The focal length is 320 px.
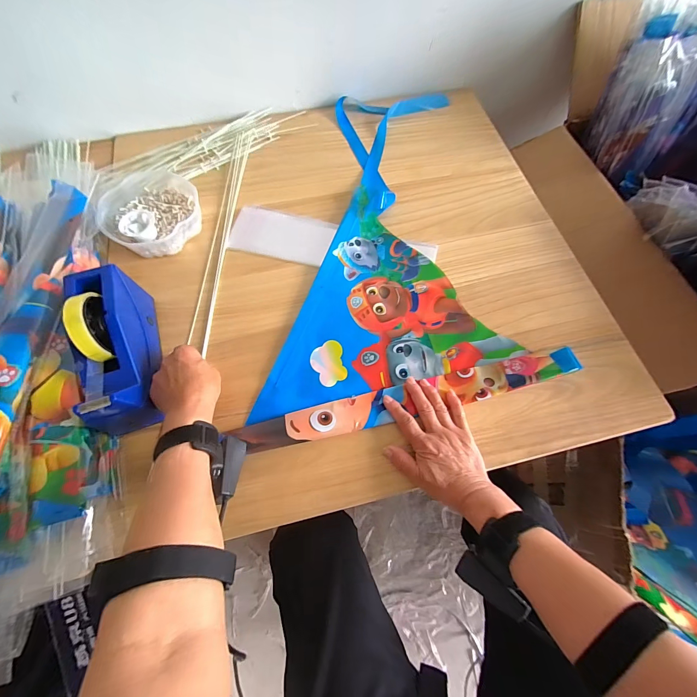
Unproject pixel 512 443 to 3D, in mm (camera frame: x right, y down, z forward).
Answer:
(220, 127, 432)

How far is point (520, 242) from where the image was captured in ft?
1.87

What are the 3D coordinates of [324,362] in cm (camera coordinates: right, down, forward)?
(-3.5, 2.1, 47.0)

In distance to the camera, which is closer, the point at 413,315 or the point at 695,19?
the point at 413,315

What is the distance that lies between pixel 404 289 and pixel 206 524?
407 millimetres

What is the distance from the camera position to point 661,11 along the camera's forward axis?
1.853ft

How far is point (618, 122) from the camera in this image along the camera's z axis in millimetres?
630

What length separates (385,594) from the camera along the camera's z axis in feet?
2.58

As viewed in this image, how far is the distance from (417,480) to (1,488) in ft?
1.50

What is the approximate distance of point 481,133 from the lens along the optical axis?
2.247 feet

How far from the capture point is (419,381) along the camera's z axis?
1.497 ft

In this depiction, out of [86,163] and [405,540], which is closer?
[86,163]

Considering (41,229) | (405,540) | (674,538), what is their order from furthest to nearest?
(405,540)
(674,538)
(41,229)

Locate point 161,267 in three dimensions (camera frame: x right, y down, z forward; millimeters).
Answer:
(-309, -133, 531)

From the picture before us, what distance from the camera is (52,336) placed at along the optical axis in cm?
40.6

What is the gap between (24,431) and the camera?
1.213ft

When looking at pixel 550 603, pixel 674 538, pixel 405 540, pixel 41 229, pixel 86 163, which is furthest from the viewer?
pixel 405 540

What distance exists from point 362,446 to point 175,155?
25.70 inches

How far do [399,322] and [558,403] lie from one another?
0.25 m

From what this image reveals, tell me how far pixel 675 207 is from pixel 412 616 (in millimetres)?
959

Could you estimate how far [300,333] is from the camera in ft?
1.59

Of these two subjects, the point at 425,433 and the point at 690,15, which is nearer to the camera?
the point at 425,433

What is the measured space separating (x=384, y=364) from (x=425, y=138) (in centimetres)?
51.7
